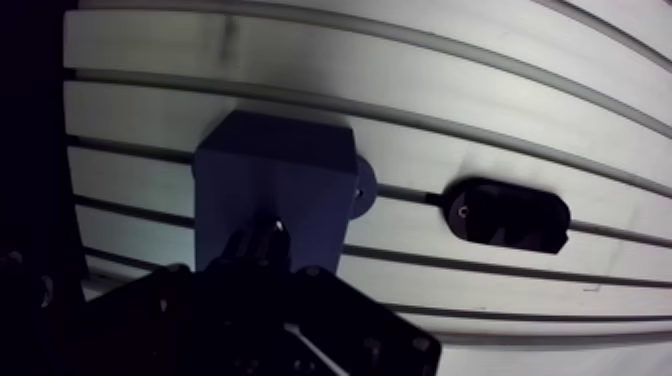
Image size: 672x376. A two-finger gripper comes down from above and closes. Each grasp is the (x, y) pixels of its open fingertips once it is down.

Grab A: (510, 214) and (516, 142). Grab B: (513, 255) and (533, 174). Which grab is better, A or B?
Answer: B

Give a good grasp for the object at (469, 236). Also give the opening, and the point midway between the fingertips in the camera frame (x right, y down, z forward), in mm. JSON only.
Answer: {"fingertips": [[493, 255], [525, 167]], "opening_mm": 71, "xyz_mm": [123, 11, 246]}

